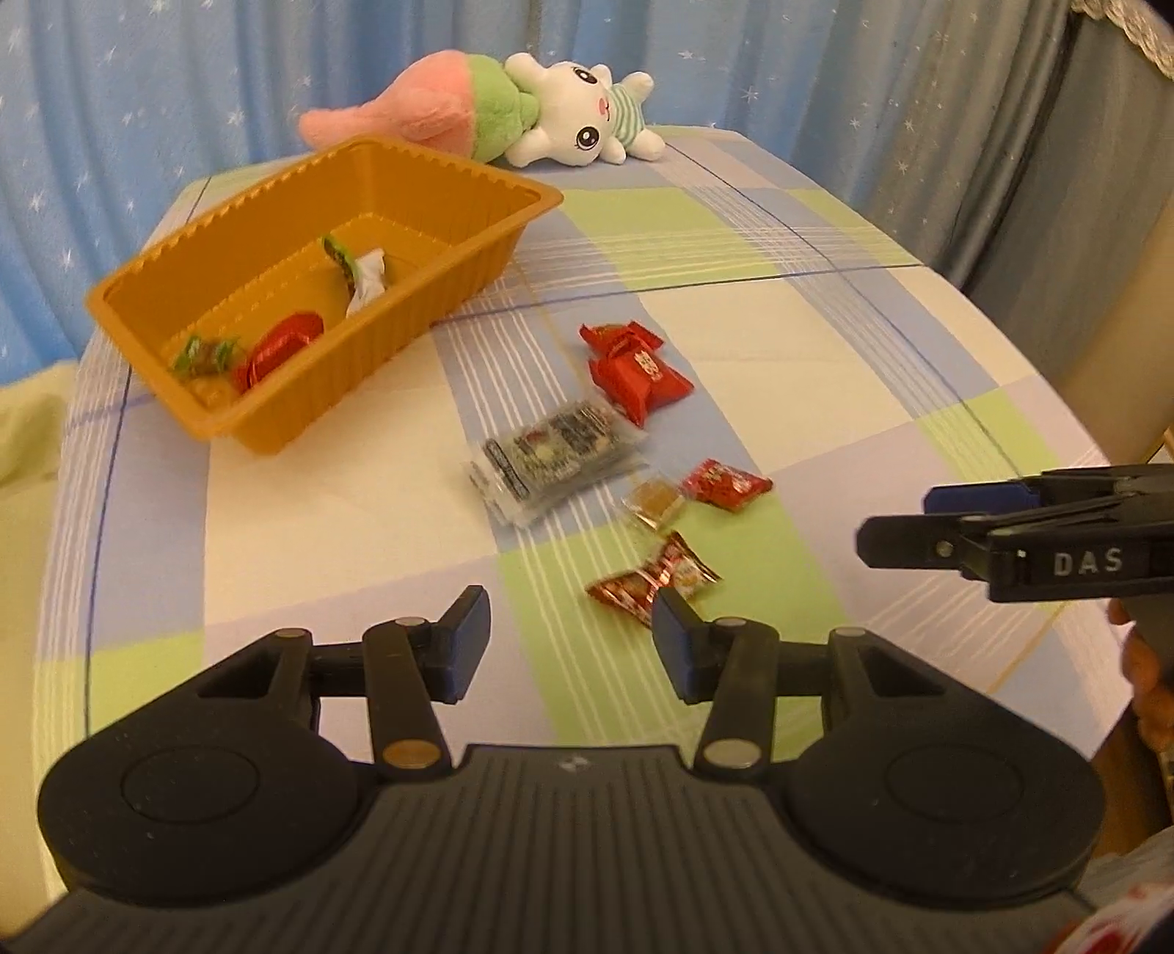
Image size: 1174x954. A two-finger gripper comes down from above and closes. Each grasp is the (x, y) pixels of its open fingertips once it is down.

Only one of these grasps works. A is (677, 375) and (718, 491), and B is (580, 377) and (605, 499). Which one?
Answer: B

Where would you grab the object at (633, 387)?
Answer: [[558, 390], [668, 446]]

